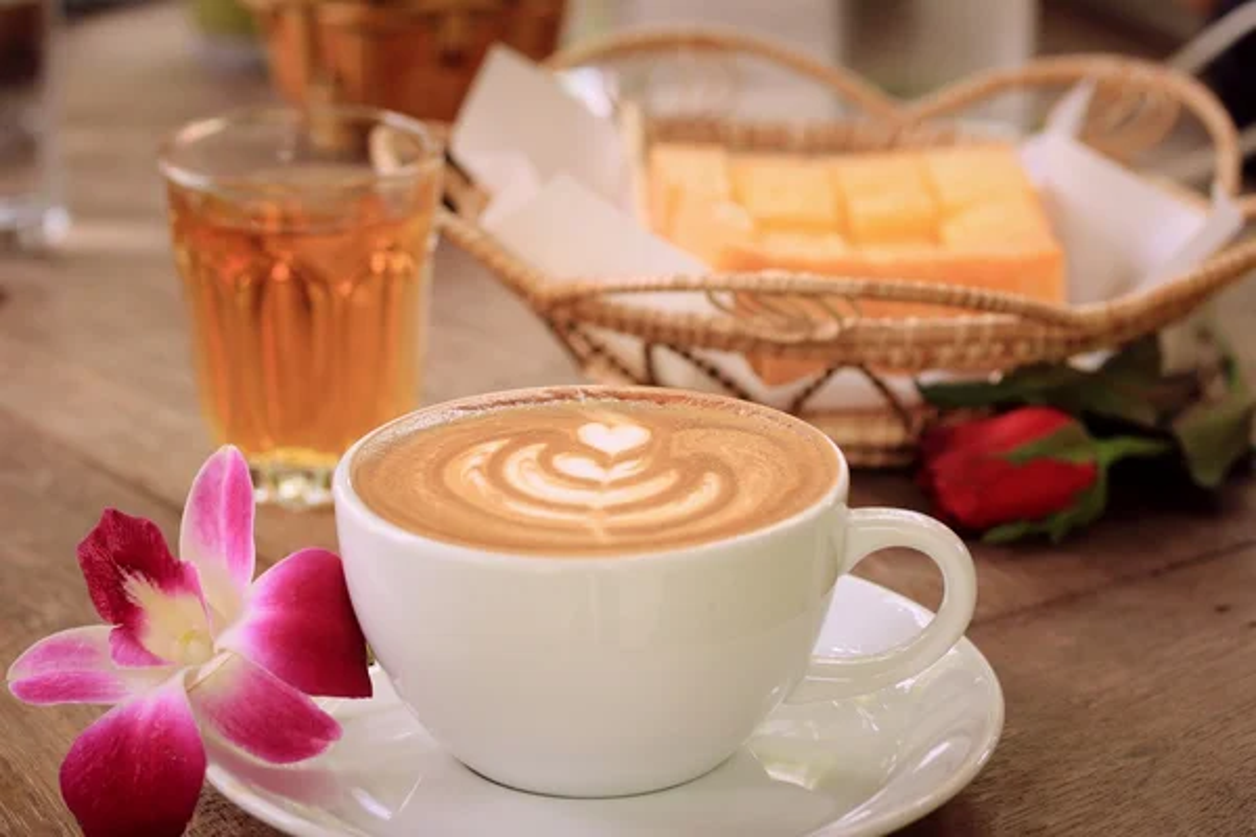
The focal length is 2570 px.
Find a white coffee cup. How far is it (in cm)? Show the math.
Position in the image: (629, 639)
Edge pixels: (377, 658), (968, 620)
Size in pixels = √((968 - 377)² + (658 - 620)²) = 592 px
Real size ≈ 10.7 cm
Depth = focal length · real size / size in pixels = 2570 · 10.7 / 592 = 46.5 cm
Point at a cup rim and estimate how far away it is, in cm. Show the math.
Position in the image: (578, 561)
Edge pixels: (335, 503), (846, 486)
Size in pixels = √((846 - 335)² + (503 - 486)²) = 511 px
Real size ≈ 9.4 cm
Depth = focal length · real size / size in pixels = 2570 · 9.4 / 511 = 47.3 cm
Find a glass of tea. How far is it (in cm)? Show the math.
Position in the image: (304, 279)
Edge pixels: (300, 505), (304, 111)
Size in pixels = √((304 - 300)² + (505 - 111)²) = 394 px
Real size ≈ 10.4 cm
Depth = focal length · real size / size in pixels = 2570 · 10.4 / 394 = 67.8 cm
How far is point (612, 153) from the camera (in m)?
0.841
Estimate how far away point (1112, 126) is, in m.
0.897
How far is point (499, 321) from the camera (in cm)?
82.7
